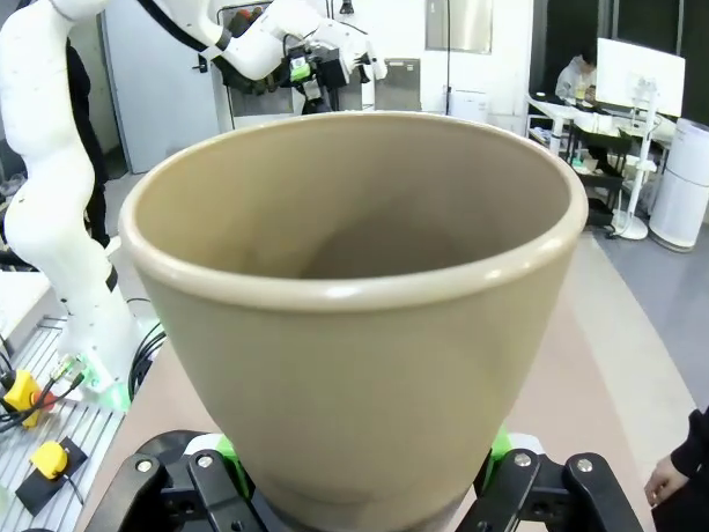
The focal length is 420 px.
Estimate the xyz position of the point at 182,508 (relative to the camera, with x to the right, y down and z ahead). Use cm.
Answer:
(-4.4, 6.0, 8.6)

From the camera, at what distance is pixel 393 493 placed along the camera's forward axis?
0.074 m

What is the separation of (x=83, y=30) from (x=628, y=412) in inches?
221.66

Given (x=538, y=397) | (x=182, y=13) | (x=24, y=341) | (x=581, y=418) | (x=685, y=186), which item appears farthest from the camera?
(x=685, y=186)

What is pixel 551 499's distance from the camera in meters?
0.081

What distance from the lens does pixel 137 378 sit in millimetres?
627

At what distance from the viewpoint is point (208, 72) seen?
11.058ft

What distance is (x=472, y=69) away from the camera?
11.159 feet

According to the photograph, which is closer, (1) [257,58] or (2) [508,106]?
(1) [257,58]

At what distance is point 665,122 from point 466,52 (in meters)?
1.811

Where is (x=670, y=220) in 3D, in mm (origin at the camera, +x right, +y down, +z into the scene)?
(2096, -326, 2212)

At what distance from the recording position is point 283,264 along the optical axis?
12.1 cm

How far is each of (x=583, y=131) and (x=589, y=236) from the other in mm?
683

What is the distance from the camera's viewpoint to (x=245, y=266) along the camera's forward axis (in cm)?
11.0

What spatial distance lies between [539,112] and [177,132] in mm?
3273

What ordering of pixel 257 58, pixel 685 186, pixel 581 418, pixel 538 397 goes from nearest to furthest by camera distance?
pixel 581 418 → pixel 538 397 → pixel 257 58 → pixel 685 186

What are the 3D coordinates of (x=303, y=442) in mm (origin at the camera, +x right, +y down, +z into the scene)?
(-8, 29, 64)

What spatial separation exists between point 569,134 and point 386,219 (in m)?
2.774

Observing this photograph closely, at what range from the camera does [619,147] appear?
2.207 metres

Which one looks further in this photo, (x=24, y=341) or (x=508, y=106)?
(x=508, y=106)

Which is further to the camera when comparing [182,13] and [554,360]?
[182,13]

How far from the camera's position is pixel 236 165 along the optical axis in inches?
3.96
